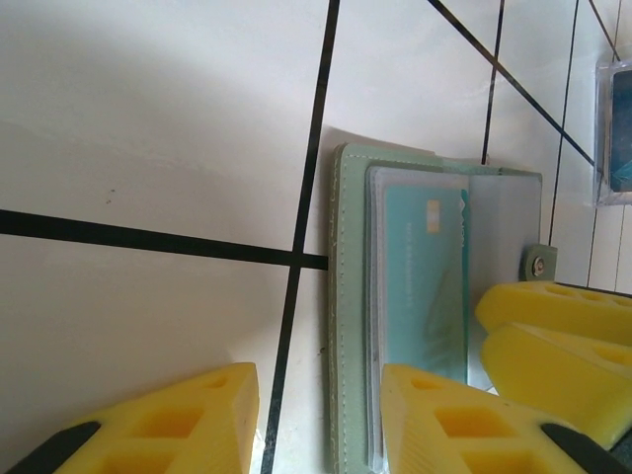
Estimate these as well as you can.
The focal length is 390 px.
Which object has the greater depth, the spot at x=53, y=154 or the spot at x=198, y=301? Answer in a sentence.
The spot at x=198, y=301, it's more distant.

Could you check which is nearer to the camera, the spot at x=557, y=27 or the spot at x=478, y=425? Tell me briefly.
the spot at x=478, y=425

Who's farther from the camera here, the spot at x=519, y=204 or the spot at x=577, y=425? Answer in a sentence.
The spot at x=519, y=204 is the more distant one.

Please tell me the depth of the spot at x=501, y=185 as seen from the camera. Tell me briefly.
Close to 17.1 centimeters.

